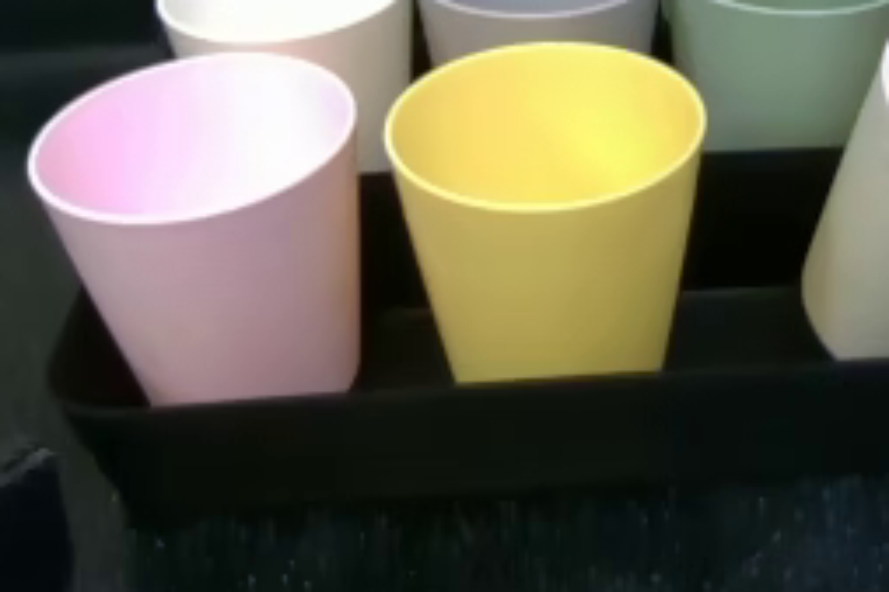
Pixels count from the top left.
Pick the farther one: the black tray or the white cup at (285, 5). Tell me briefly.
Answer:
The white cup, I'd say.
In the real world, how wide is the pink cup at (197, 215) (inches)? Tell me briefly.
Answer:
It measures about 2.6 inches.
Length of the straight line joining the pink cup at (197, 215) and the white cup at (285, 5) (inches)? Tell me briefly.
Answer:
Close to 5.4 inches.
